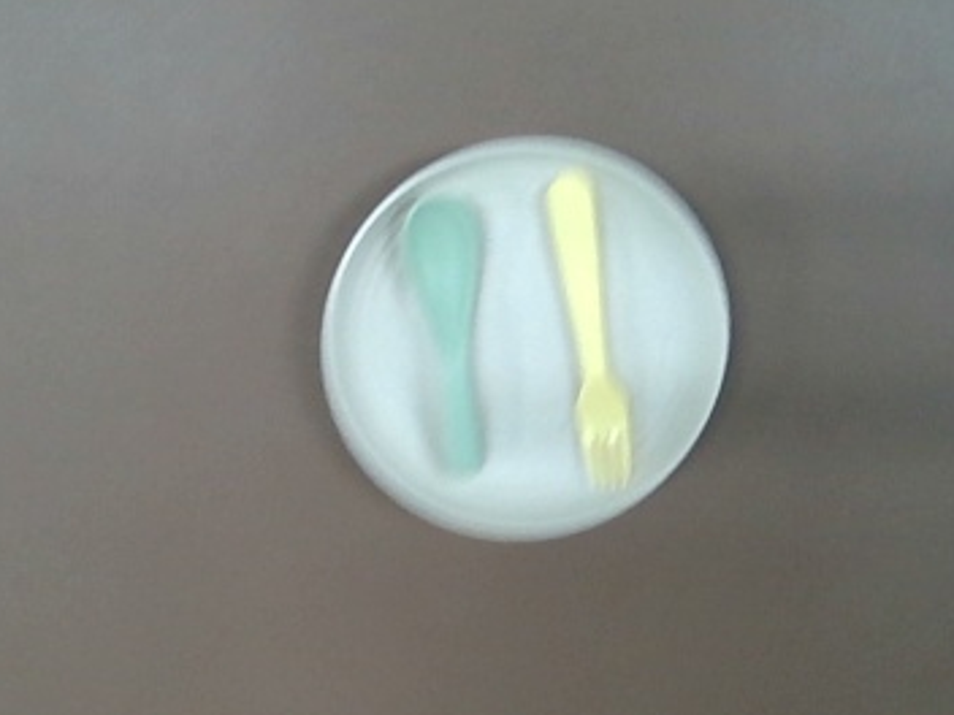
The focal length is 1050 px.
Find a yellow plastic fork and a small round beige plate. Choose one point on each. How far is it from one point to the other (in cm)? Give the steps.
Yellow plastic fork: pixel (589, 315), depth ≈ 53.1 cm
Small round beige plate: pixel (670, 329), depth ≈ 53.4 cm
Difference in the image plane ≈ 4.3 cm
Depth difference = 53.4 - 53.1 = 0.3 cm
Total distance = sqrt(difference in the image plane^2 + depth difference^2) = sqrt(4.3^2 + 0.3^2) = 4.3 cm
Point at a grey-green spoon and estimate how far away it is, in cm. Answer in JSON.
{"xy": [448, 329], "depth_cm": 53.5}
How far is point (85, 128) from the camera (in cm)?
51.9
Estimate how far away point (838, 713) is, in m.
0.592
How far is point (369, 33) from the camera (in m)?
0.504
